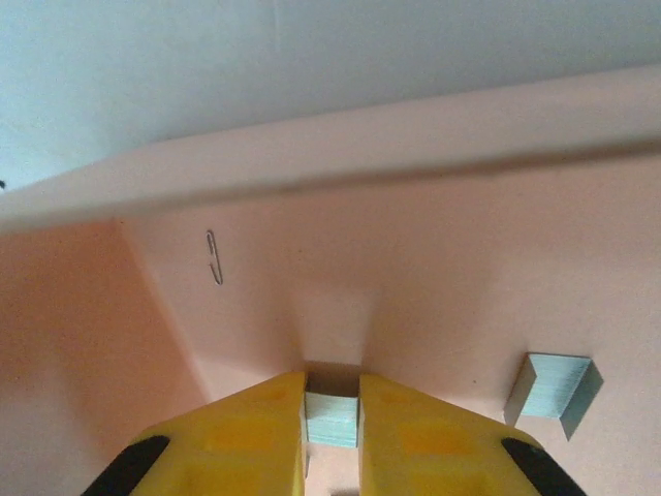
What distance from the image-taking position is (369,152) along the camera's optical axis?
0.205 feet

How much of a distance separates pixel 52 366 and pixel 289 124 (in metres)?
0.05

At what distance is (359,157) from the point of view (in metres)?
0.06

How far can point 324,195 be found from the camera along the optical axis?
6.8 centimetres

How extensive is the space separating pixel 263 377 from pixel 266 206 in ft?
0.15

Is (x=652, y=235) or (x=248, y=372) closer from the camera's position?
(x=652, y=235)

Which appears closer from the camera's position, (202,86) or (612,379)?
(202,86)

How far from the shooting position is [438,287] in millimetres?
75

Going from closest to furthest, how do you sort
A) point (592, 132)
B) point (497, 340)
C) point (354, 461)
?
1. point (592, 132)
2. point (497, 340)
3. point (354, 461)

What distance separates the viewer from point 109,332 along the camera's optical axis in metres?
0.07

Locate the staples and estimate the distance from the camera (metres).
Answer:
[332,419], 0.092 metres

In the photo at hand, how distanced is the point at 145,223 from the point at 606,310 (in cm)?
8.6

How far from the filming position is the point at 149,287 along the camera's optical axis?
0.270 ft

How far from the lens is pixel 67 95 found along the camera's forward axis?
2.59 inches

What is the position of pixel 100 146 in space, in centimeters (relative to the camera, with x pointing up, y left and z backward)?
(1.8, 3.9, -7.0)

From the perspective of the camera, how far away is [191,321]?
0.09 m

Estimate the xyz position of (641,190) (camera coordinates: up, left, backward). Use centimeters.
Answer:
(0.9, -4.7, -6.0)

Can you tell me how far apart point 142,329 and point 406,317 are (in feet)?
0.17
